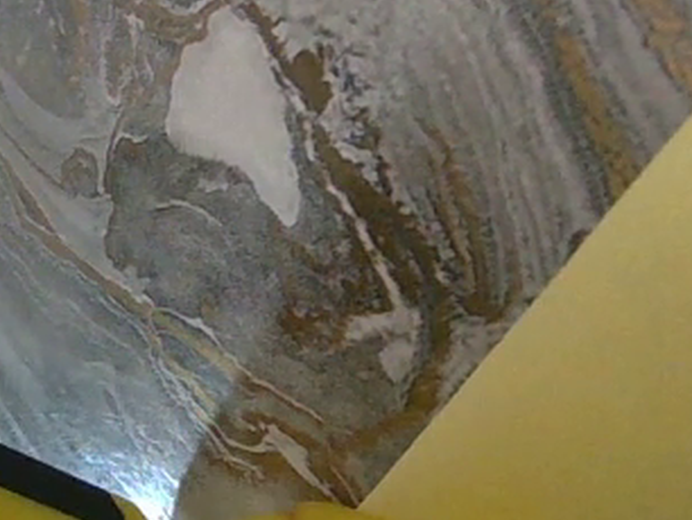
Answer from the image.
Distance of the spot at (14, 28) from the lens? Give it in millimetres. ~114 millimetres
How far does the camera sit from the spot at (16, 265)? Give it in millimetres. ~134 millimetres
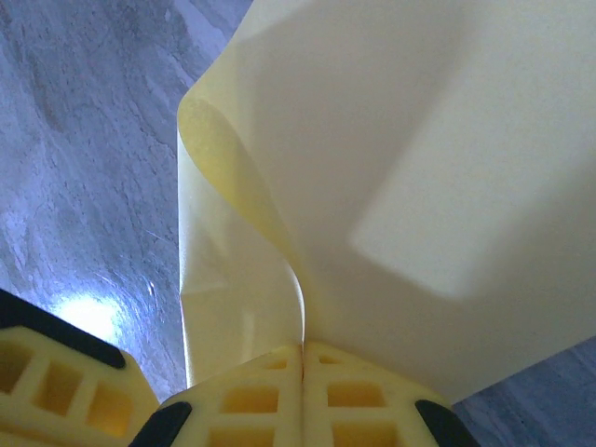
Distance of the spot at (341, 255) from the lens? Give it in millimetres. ~85 millimetres
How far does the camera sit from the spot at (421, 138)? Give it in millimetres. ~71 millimetres
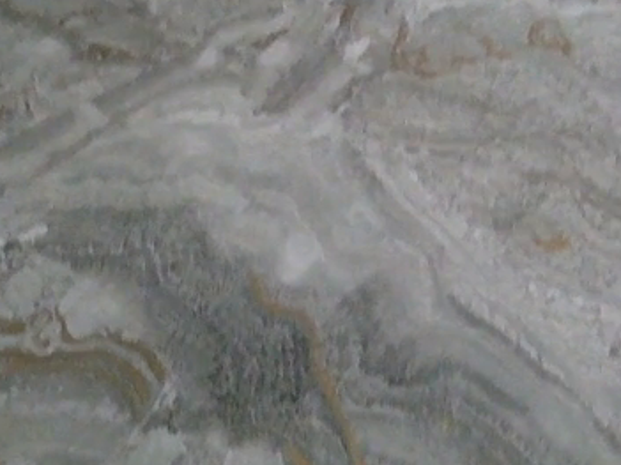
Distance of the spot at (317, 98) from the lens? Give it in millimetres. ~209 millimetres
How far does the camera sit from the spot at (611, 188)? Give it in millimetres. ~186 millimetres
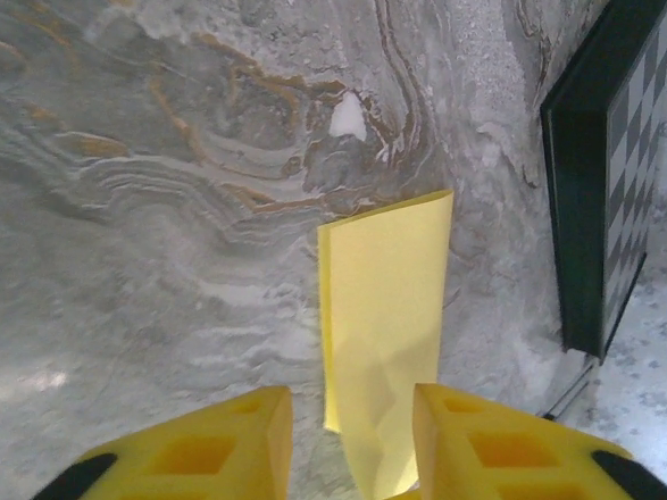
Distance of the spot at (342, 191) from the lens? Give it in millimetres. ~181 millimetres
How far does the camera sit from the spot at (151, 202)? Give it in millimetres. ~125 millimetres
